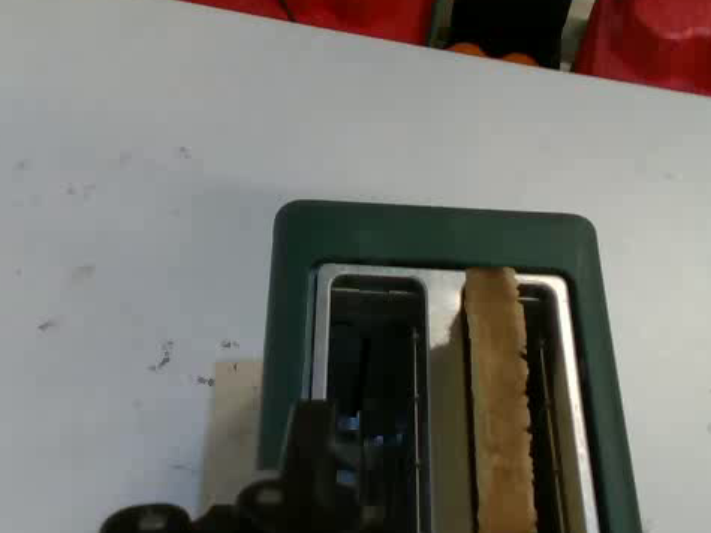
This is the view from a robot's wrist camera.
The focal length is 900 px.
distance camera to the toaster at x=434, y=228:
347 mm
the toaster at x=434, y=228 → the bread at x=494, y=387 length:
105 mm
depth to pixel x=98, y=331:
493 mm
